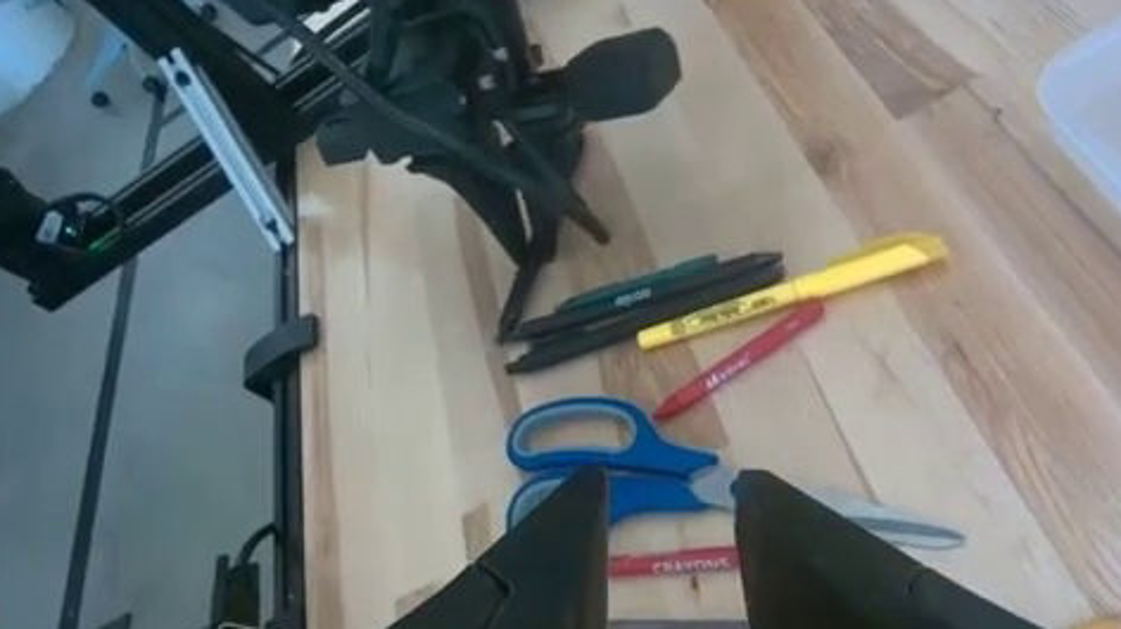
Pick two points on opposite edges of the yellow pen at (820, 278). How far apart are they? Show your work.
Physical size ≈ 13.7 cm
Opposite edges: (636, 337), (939, 240)
Size in pixels = √((939 − 636)² + (337 − 240)²) = 318 px
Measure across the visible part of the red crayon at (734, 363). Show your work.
Physical size ≈ 8.9 cm
Opposite edges: (654, 419), (823, 303)
Size in pixels = √((823 − 654)² + (419 − 303)²) = 205 px
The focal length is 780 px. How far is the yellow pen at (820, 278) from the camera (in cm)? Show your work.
Depth = focal length × physical size ÷ size in pixels = 780 × 13.7 ÷ 318 = 33.6 cm
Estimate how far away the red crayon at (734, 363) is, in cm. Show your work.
Depth = focal length × physical size ÷ size in pixels = 780 × 8.9 ÷ 205 = 33.9 cm
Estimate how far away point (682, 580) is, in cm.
30.9
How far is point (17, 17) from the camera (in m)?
3.452
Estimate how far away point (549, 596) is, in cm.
6.9
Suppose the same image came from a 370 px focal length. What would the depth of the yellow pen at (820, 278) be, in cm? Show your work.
Depth = focal length × physical size ÷ size in pixels = 370 × 13.7 ÷ 318 = 15.9 cm
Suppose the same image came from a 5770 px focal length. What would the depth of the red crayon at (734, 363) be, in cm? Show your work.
Depth = focal length × physical size ÷ size in pixels = 5770 × 8.9 ÷ 205 = 250.5 cm
